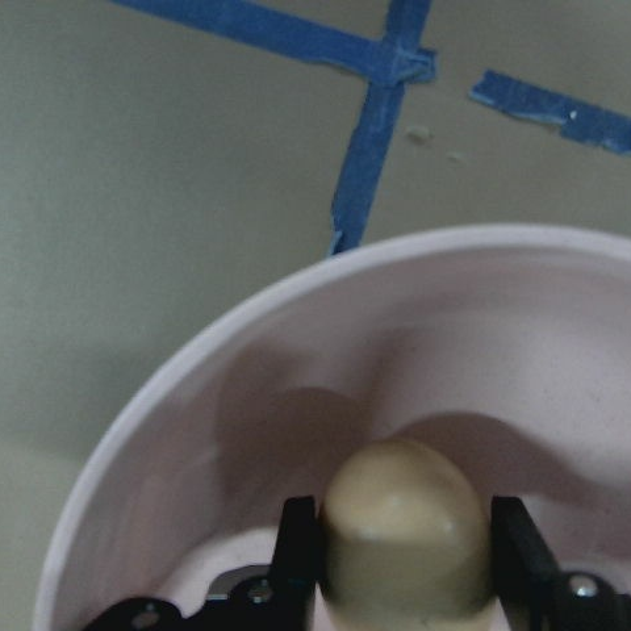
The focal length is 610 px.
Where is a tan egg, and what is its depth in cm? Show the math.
Location: (404, 525)
Edge pixels: (326, 536), (488, 533)
Apparent size = sqrt((488 - 326)**2 + (536 - 533)**2) = 162 px
True size ~ 3.6 cm
Distance from the camera = focal length * true size / apparent size = 610 * 3.6 / 162 = 13.6 cm
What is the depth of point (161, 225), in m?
0.153
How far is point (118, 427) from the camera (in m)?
0.149
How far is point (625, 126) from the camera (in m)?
0.156
